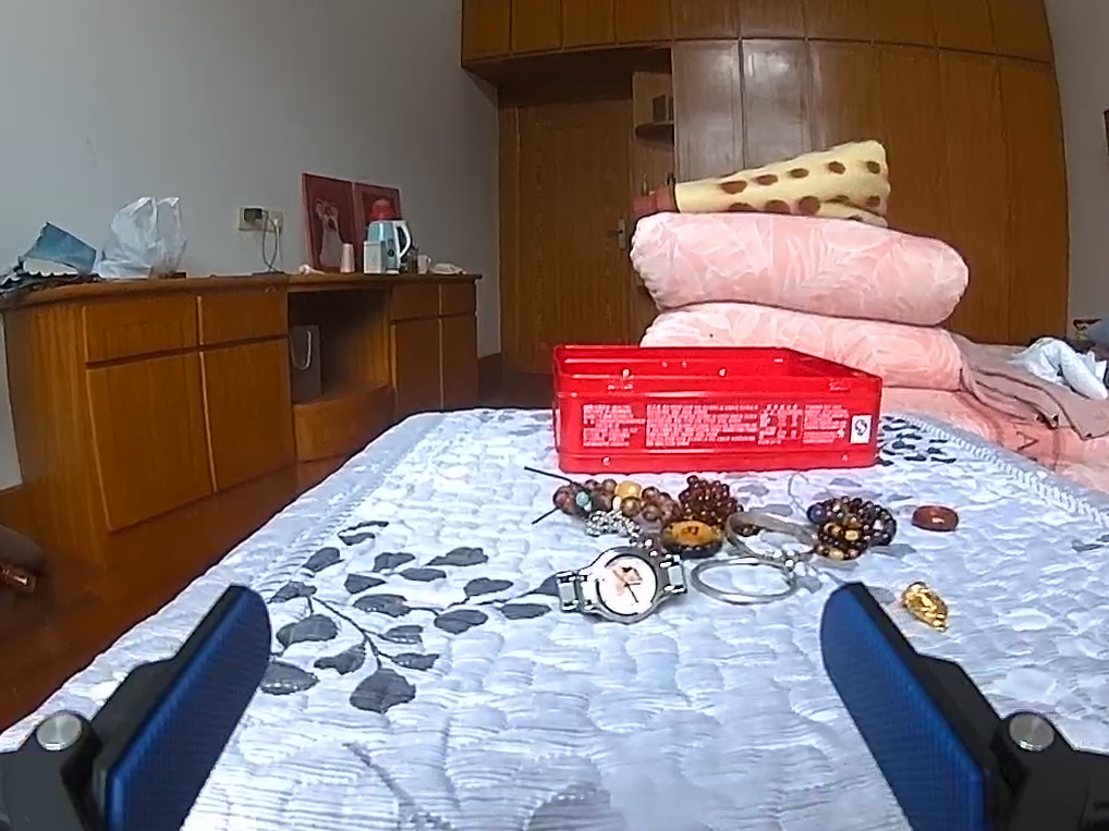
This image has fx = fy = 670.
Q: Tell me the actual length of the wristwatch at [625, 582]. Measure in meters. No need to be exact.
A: 0.05 meters
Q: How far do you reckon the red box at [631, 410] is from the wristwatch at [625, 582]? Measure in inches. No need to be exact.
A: 8 inches
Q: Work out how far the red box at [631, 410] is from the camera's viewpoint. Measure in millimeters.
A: 459 millimeters
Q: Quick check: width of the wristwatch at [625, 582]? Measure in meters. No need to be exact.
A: 0.03 meters
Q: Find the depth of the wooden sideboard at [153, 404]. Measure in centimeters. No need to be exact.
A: 149 centimeters
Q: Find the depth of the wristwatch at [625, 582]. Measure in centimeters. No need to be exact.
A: 26 centimeters
